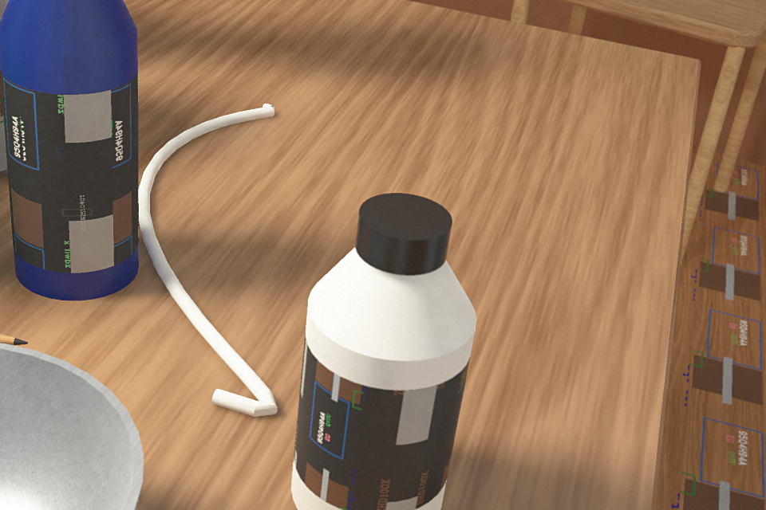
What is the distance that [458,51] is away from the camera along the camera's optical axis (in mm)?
812

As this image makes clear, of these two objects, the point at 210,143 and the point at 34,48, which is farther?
the point at 210,143

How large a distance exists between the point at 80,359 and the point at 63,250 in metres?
0.051

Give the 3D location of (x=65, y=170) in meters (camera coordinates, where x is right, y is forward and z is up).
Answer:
(-0.132, 0.463, 0.035)

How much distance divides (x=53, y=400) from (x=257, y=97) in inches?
14.13

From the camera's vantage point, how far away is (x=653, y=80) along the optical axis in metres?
0.807

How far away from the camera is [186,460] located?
42.0 cm

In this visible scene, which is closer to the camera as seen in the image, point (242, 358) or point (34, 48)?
point (34, 48)

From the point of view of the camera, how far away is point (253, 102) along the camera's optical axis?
69.8 cm

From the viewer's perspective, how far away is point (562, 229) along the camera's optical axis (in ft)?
1.979

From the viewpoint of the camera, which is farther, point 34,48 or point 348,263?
point 34,48

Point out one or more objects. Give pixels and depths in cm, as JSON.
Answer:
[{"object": "bottle", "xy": [384, 365], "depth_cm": 35.1}]

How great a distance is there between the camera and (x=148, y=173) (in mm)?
592

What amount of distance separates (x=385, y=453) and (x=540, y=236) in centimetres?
25.1

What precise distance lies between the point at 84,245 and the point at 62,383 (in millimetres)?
120

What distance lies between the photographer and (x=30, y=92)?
0.446m

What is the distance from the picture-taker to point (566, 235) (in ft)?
1.963

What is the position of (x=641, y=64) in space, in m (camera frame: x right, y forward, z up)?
(0.192, 0.832, 0.142)
